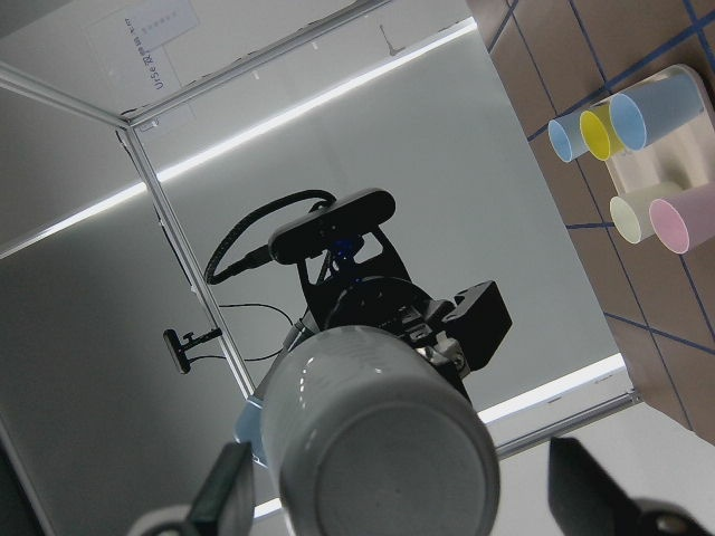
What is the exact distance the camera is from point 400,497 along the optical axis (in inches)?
5.33

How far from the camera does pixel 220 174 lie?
2.548 metres

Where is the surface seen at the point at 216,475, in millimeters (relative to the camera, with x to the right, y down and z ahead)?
(-36, 51, 129)

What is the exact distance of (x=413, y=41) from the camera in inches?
95.07

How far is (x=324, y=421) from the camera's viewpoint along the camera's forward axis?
0.138 m

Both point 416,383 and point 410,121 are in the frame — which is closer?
point 416,383

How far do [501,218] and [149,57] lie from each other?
1.879 meters

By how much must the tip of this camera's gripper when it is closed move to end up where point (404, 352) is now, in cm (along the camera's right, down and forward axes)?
(0.3, -3.0, 1.1)

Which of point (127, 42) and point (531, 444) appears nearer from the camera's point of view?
point (531, 444)

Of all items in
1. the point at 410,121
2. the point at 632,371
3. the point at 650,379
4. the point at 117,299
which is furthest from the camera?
the point at 117,299

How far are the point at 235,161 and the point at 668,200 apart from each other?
7.159ft

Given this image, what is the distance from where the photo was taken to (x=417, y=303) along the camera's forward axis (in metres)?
0.317

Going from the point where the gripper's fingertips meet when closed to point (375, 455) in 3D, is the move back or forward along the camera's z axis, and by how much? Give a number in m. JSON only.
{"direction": "back", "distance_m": 0.025}

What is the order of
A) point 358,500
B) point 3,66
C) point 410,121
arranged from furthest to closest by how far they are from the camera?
point 410,121 > point 3,66 > point 358,500

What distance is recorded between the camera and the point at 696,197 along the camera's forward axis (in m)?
0.635

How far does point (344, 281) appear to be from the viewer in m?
0.347

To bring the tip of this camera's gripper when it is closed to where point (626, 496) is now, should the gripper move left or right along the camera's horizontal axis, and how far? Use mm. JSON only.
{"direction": "right", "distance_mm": 47}

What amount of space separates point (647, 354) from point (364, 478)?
1.214 metres

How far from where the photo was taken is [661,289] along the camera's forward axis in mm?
951

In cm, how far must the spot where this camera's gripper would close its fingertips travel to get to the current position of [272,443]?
4.0

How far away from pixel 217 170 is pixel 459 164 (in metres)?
1.172

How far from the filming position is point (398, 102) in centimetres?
243.9

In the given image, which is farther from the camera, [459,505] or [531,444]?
[531,444]

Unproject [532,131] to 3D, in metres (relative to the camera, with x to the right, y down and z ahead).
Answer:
(0.408, -0.324, 1.230)

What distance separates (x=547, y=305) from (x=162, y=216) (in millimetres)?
1788

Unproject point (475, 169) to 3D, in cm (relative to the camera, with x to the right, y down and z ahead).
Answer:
(54.0, -46.3, 243.0)

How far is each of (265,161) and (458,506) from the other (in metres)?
2.499
